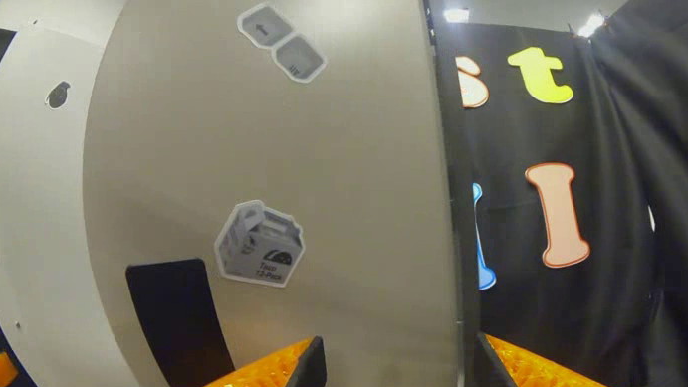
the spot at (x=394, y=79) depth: 241mm
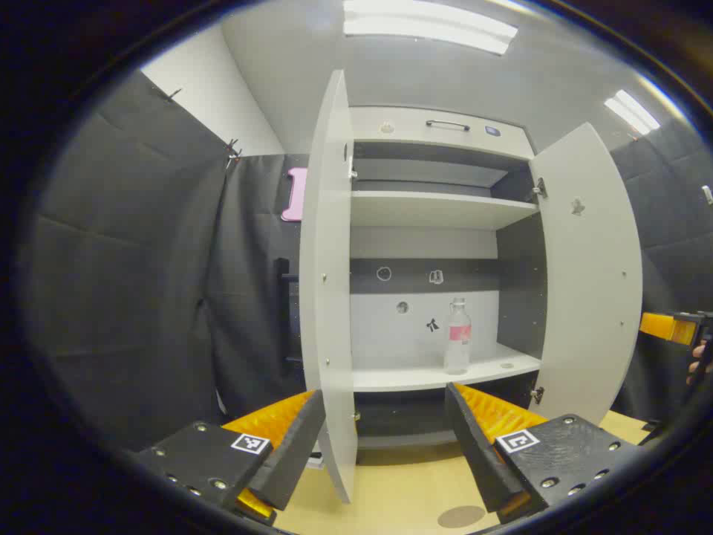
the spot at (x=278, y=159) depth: 1248mm
